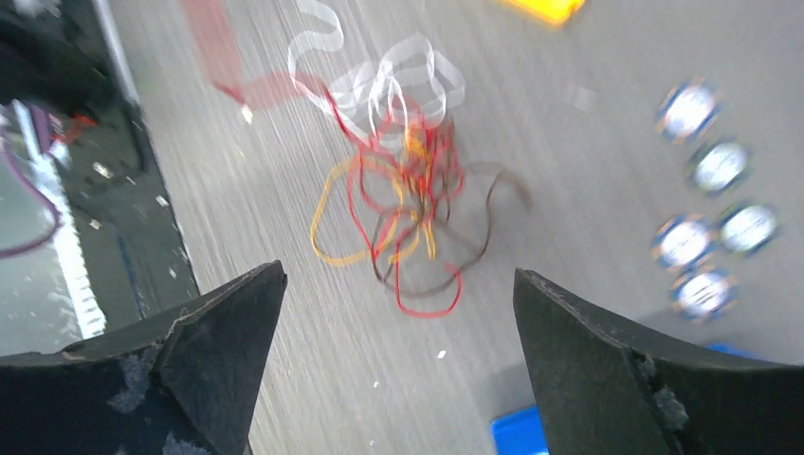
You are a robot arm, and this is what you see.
Prompt: Distance, please: fingertips to the blue bin at (x=518, y=433). Give it in cm. Format: JSON
Response: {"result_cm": 22.8}

